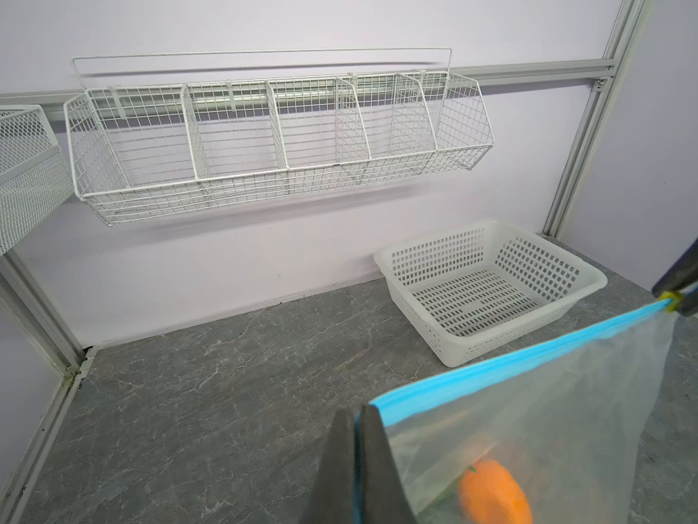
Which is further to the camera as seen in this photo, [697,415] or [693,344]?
[693,344]

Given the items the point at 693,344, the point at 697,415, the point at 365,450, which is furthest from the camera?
the point at 693,344

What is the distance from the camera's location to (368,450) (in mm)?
75

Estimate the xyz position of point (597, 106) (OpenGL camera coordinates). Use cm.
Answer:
(59.5, 34.8, -69.4)

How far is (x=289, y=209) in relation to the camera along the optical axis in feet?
1.936

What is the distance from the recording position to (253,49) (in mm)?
437

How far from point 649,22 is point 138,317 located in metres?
1.186

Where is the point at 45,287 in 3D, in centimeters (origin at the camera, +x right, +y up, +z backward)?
(-51.7, -4.1, -50.5)

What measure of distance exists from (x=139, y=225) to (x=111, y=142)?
0.433ft

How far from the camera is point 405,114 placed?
1.823ft

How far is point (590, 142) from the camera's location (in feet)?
2.403

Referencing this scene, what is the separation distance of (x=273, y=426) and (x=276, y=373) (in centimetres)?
8.5

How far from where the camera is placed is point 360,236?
2.221ft

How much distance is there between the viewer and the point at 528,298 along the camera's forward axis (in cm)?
62.4

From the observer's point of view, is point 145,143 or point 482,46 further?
point 482,46

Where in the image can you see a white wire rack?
(280, 136)

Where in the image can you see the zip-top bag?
(561, 431)

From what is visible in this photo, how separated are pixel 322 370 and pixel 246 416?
0.428 ft

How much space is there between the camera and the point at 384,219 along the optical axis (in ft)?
2.220

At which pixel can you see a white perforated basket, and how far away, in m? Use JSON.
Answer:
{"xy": [488, 290], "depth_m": 0.644}
